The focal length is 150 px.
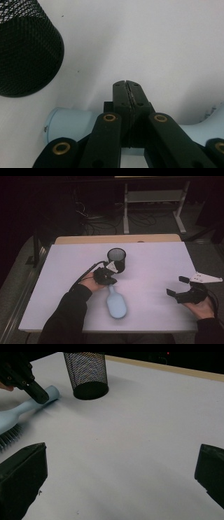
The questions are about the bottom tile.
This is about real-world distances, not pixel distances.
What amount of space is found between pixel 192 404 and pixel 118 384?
170mm

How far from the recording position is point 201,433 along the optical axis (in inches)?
8.79

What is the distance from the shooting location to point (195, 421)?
9.61 inches

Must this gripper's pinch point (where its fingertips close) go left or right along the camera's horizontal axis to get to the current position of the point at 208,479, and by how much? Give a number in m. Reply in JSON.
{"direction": "right", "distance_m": 0.048}

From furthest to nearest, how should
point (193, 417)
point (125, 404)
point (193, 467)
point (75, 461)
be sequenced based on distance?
point (125, 404) > point (193, 417) > point (75, 461) > point (193, 467)

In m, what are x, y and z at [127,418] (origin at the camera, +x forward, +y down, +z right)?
(0.266, -0.030, 0.026)

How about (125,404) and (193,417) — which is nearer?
(193,417)

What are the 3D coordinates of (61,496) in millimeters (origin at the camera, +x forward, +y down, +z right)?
(171, 69, -58)

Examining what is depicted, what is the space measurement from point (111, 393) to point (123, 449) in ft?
0.548

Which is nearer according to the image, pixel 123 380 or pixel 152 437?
pixel 152 437

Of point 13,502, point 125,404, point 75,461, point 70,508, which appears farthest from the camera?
point 125,404

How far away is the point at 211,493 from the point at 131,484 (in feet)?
0.331

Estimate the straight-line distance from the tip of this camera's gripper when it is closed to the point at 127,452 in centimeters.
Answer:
10.1

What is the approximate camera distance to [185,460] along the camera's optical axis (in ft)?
0.632

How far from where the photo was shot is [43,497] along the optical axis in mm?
173

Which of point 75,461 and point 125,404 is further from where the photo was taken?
point 125,404

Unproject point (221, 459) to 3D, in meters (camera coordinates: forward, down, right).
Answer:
(0.076, 0.011, 0.053)

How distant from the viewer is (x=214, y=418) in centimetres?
24.5

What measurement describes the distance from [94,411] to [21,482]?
24.0 cm

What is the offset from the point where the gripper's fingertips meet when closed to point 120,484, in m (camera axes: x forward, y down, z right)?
(0.064, 0.050, 0.006)

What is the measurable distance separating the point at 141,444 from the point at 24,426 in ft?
0.711

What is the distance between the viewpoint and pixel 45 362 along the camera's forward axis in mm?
563

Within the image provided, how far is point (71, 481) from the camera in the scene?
0.185 meters

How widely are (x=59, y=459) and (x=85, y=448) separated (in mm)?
41

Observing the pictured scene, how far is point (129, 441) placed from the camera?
22.6 cm

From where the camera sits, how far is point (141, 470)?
0.188 meters

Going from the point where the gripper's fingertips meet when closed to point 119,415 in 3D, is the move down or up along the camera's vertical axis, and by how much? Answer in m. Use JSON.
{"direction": "up", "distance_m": 0.044}
